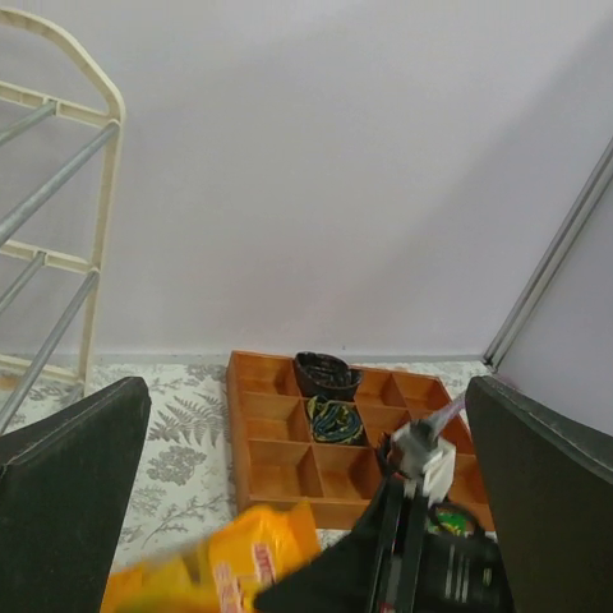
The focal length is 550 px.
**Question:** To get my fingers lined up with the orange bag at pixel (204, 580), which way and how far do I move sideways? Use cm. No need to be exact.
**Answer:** Left: 7 centimetres.

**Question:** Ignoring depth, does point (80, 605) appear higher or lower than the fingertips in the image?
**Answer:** Lower.

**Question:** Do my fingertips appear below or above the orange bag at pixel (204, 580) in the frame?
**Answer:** Above.

